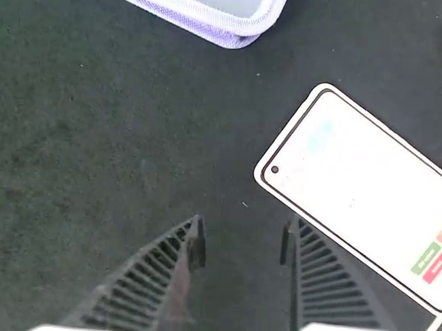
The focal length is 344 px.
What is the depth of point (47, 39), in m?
0.225
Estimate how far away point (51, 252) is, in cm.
23.2
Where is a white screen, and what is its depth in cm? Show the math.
Location: (368, 199)
Endpoints: (348, 251), (421, 154)
Size in pixels = √((421 - 348)² + (251 - 154)²) = 121 px
Real size ≈ 7.9 cm
Depth = focal length · real size / size in pixels = 344 · 7.9 / 121 = 22.5 cm
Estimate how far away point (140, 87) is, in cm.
22.6
